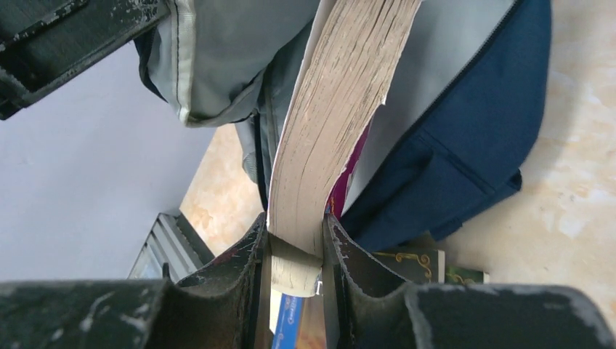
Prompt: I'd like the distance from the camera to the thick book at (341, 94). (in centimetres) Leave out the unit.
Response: 12.2

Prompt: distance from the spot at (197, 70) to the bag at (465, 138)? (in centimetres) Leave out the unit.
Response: 17.8

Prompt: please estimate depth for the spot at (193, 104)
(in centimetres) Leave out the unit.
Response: 22.6

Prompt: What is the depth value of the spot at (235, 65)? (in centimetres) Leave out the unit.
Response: 25.1

